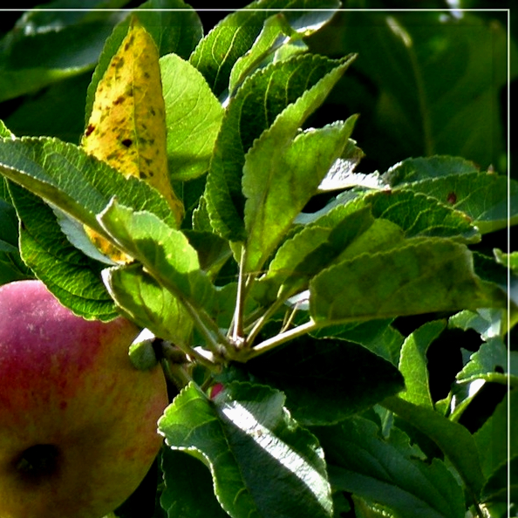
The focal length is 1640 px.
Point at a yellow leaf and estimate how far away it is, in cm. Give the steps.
Position in the image: (131, 123)
Opposite edges: (129, 259), (132, 18)
Size in the image = sqrt((132 - 129)**2 + (259 - 18)**2) = 241 px
True size ~ 6.7 cm
Depth = focal length * true size / size in the image = 1640 * 6.7 / 241 = 45.6 cm
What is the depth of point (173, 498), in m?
0.435
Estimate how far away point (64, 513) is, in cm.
44.0
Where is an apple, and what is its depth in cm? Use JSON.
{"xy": [42, 409], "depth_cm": 42.2}
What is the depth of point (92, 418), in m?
0.424
